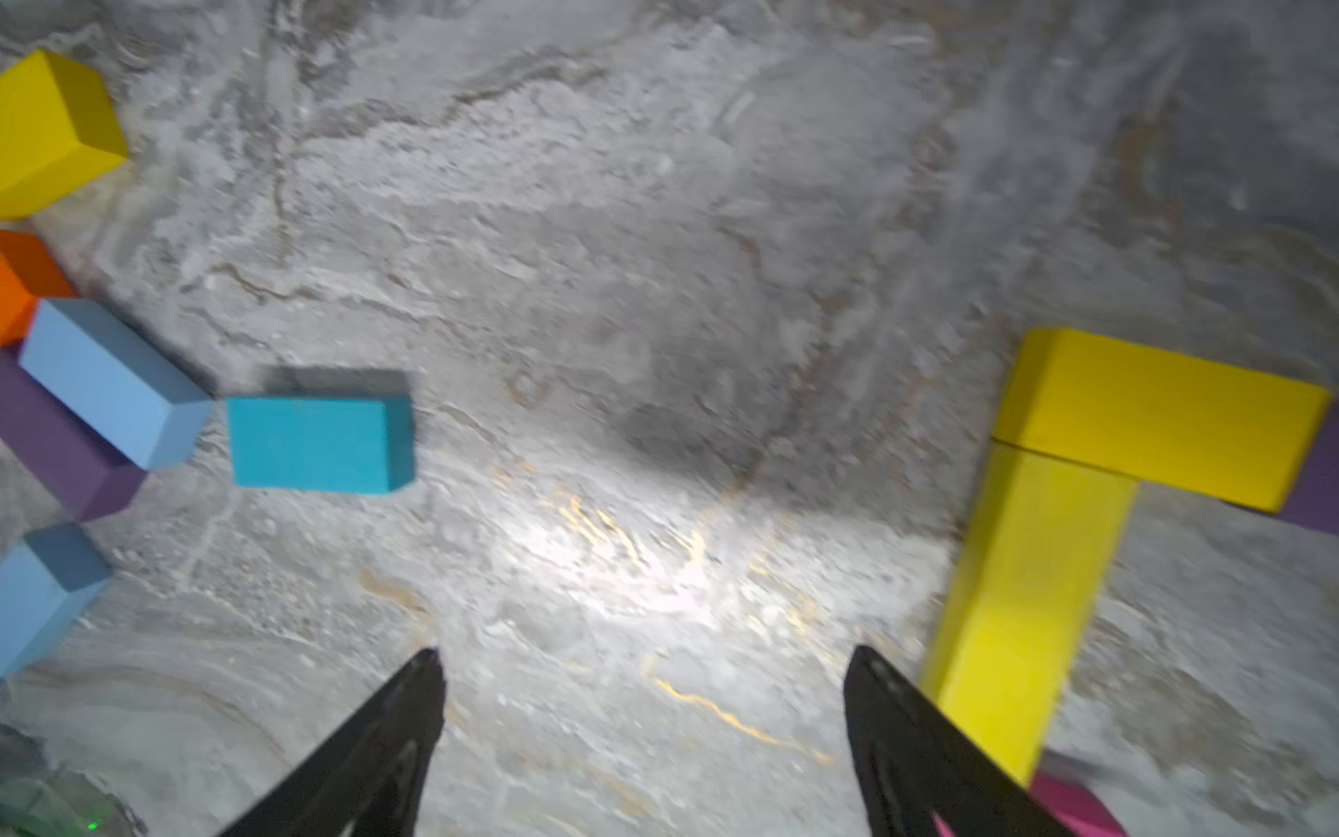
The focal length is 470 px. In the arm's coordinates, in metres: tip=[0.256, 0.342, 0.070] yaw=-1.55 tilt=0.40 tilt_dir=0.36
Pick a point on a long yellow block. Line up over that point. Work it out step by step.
Long yellow block: at (1029, 580)
Where the gripper would land: (677, 555)
Offset right in the picture ≈ 0.098 m
Offset up in the picture ≈ 0.005 m (measured in the arm's xy plane; from this camera angle, the point appears below the landing spot)
Picture right, in the arm's axes = (cos(yaw), sin(yaw)) = (cos(-1.55), sin(-1.55)) = (0.021, -1.000)
Picture up, in the arm's axes = (-sin(yaw), cos(yaw)) = (1.000, 0.021)
Move = offset right × picture right + offset up × picture up = 0.098 × (0.021, -1.000) + 0.005 × (1.000, 0.021) = (0.007, -0.098) m
New position = tip + move = (0.256, 0.342) + (0.007, -0.098) = (0.263, 0.244) m
Distance to move = √(0.007² + (-0.098)²) = 0.098 m
Lined up before the move (within 0.02 m)? 0.098 ≥ 0.02, so no
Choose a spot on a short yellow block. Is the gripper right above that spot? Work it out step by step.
Short yellow block: at (1158, 413)
Where the gripper would land: (677, 555)
Offset right in the picture ≈ 0.123 m
Offset up in the picture ≈ 0.049 m
Picture right, in the arm's axes = (cos(yaw), sin(yaw)) = (cos(-1.55), sin(-1.55)) = (0.021, -1.000)
Picture up, in the arm's axes = (-sin(yaw), cos(yaw)) = (1.000, 0.021)
Move = offset right × picture right + offset up × picture up = 0.123 × (0.021, -1.000) + 0.049 × (1.000, 0.021) = (0.052, -0.122) m
New position = tip + move = (0.256, 0.342) + (0.052, -0.122) = (0.308, 0.220) m
Distance to move = √(0.052² + (-0.122)²) = 0.133 m
Lined up (within 0.02 m)? 0.133 ≥ 0.02, so no
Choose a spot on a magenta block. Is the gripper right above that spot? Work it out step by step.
Magenta block: at (1073, 803)
Where the gripper would land: (677, 555)
Offset right in the picture ≈ 0.121 m
Offset up in the picture ≈ -0.062 m
Picture right, in the arm's axes = (cos(yaw), sin(yaw)) = (cos(-1.55), sin(-1.55)) = (0.021, -1.000)
Picture up, in the arm's axes = (-sin(yaw), cos(yaw)) = (1.000, 0.021)
Move = offset right × picture right + offset up × picture up = 0.121 × (0.021, -1.000) + (-0.062) × (1.000, 0.021) = (-0.059, -0.122) m
New position = tip + move = (0.256, 0.342) + (-0.059, -0.122) = (0.197, 0.220) m
Distance to move = √((-0.059)² + (-0.122)²) = 0.136 m
Lined up (within 0.02 m)? 0.136 ≥ 0.02, so no
